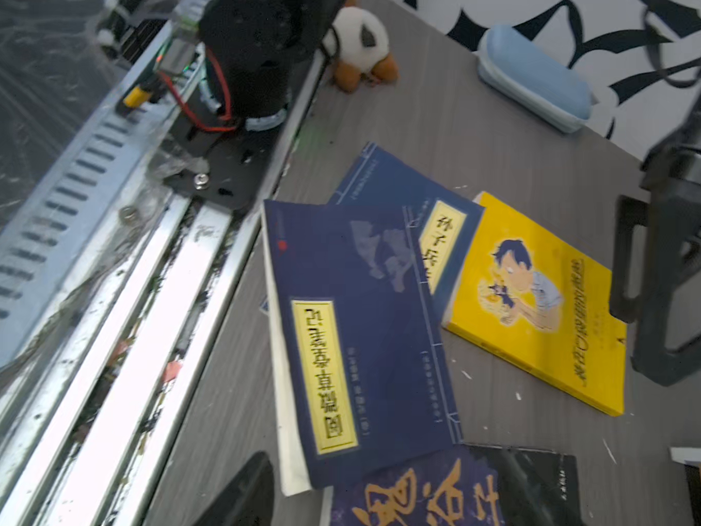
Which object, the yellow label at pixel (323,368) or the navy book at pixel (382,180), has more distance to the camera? The navy book
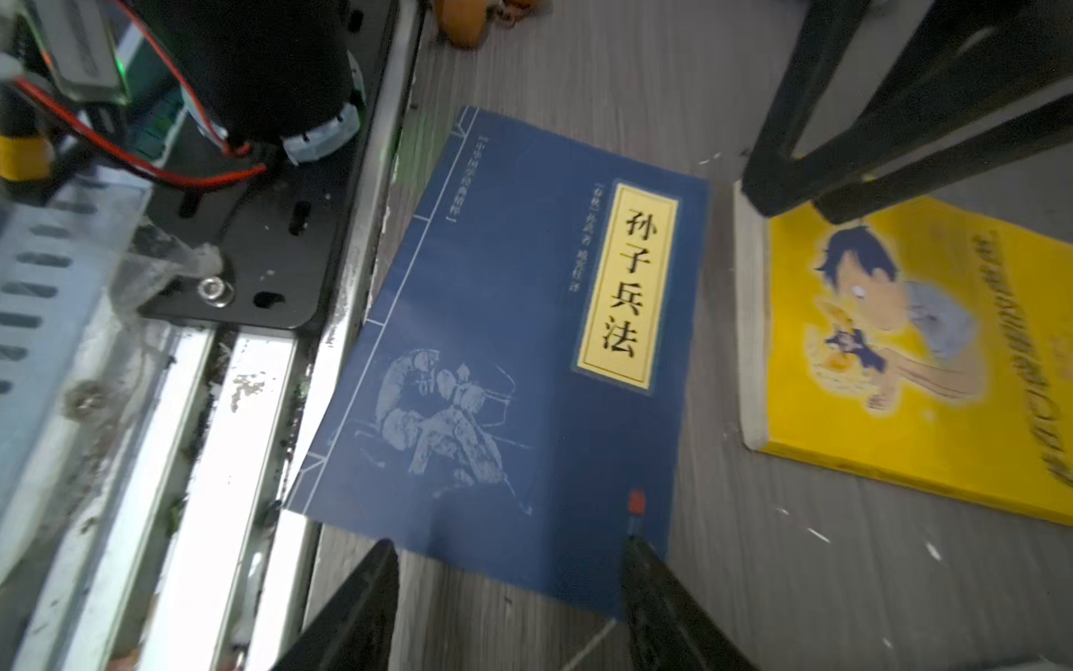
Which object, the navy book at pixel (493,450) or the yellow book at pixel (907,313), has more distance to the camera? The yellow book
